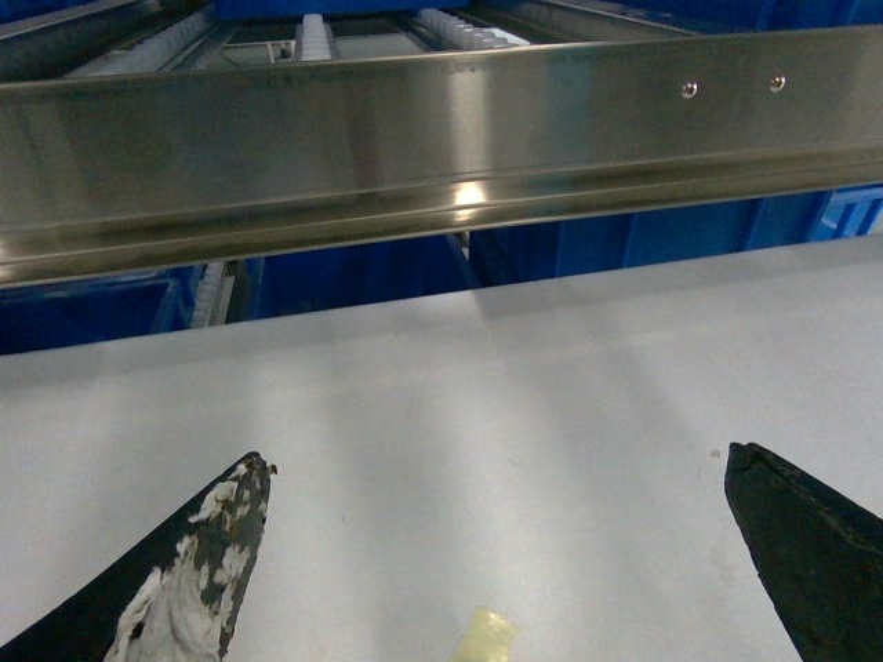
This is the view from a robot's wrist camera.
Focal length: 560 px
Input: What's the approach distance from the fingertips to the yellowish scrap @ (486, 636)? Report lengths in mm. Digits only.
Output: 75
